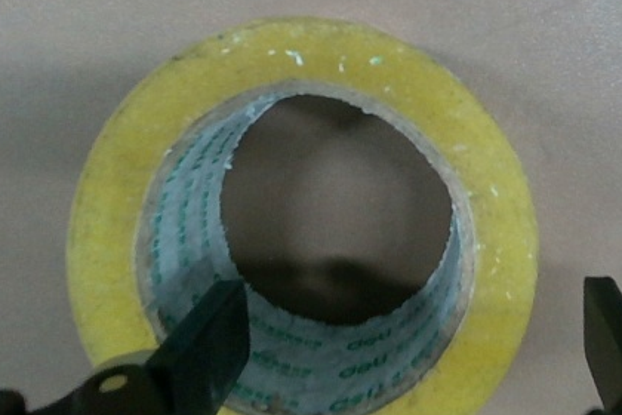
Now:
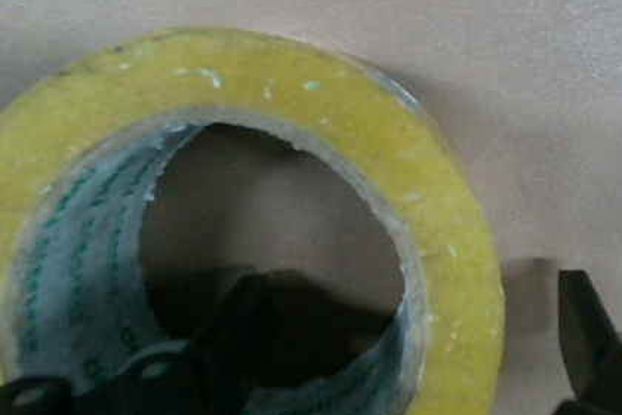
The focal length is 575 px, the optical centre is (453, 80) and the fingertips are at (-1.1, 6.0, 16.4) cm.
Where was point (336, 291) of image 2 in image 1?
[382, 255]
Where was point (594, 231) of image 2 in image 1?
[608, 184]
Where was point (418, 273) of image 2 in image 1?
[466, 210]
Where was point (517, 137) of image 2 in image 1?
[537, 103]
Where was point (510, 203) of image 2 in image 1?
[533, 161]
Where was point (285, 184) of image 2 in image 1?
[339, 152]
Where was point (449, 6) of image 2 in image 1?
out of view
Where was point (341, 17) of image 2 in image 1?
[381, 6]
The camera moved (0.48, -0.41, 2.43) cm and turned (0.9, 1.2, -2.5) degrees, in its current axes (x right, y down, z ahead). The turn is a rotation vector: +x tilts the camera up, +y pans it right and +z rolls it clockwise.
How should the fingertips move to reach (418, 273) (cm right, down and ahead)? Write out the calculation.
Match in image 1: (466, 210)
Lens distortion: small
With the camera's turn undone = (466, 210) rotated by (-0.9, -1.2, 2.5) degrees = (448, 220)
Shift in y = 220 − 273 = -53 px
Pixels from centre = 220 − 80 = 140 px
Depth = (focal length × move down − pixels from centre × move ahead) ÷ shift = (575 × (-0.41) − 140 × 2.43) ÷ (-53) = (-235.75 − 340.2) ÷ (-53) = -575.95 ÷ (-53) = 10.9 cm
Right of the camera = (x − centre x) × depth ÷ focal length = (418 − 453) × 10.9 ÷ 575 = -0.7 cm
Down from the camera = (y − centre y) × depth ÷ focal length = (273 − 80) × 10.9 ÷ 575 = 3.7 cm
Offset = (right, down, depth) − fingertips = (-0.7, 3.7, 10.9) − (-1.1, 6.0, 16.4) = (0.4, -2.3, -5.5) cm
If I closed now, would that point be between the fingertips? no
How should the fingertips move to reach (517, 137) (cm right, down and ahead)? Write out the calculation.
Match in image 1: (537, 103)
Lens distortion: small
With the camera's turn undone = (537, 103) rotated by (-0.9, -1.2, 2.5) degrees = (524, 115)
Shift in y = 115 − 137 = -22 px
Pixels from centre = 115 − 80 = 35 px
Depth = (focal length × move down − pixels from centre × move ahead) ÷ shift = (575 × (-0.41) − 35 × 2.43) ÷ (-22) = (-235.75 − 85.05) ÷ (-22) = -320.8 ÷ (-22) = 14.6 cm
Right of the camera = (x − centre x) × depth ÷ focal length = (517 − 453) × 14.6 ÷ 575 = 1.6 cm
Down from the camera = (y − centre y) × depth ÷ focal length = (137 − 80) × 14.6 ÷ 575 = 1.4 cm
Offset = (right, down, depth) − fingertips = (1.6, 1.4, 14.6) − (-1.1, 6.0, 16.4) = (2.7, -4.6, -1.8) cm
If I closed now, would that point be between the fingertips? no
